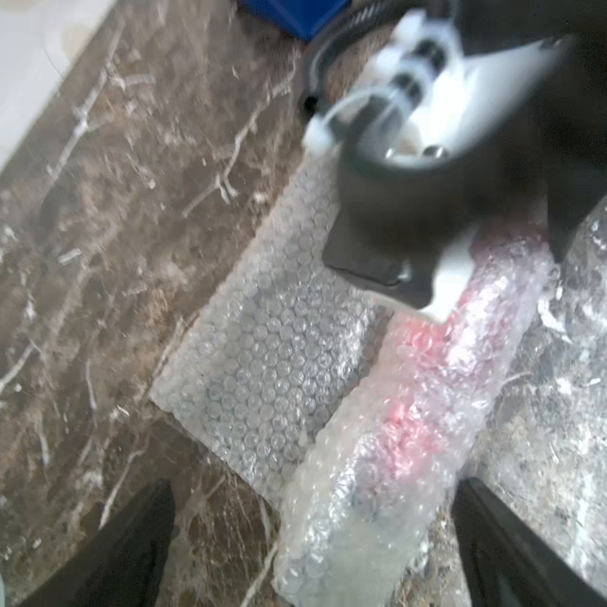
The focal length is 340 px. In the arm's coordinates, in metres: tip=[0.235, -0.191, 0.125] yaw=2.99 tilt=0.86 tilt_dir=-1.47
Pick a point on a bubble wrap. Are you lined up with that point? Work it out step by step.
Bubble wrap: at (267, 357)
Spot straight below the gripper: (355, 473)
Error right in the picture ≈ -0.066 m
Error up in the picture ≈ 0.064 m
Picture right, in the arm's axes = (cos(yaw), sin(yaw)) = (cos(2.99), sin(2.99)) = (-0.989, 0.151)
Picture up, in the arm's axes = (-sin(yaw), cos(yaw)) = (-0.151, -0.989)
Move = error right × picture right + error up × picture up = -0.066 × (-0.989, 0.151) + 0.064 × (-0.151, -0.989) = (0.056, -0.073) m
Goal = tip + move = (0.235, -0.191) + (0.056, -0.073) = (0.291, -0.264) m
Distance to move = √(0.056² + (-0.073)²) = 0.092 m
Lined up (within 0.02 m)? 0.092 ≥ 0.02, so no
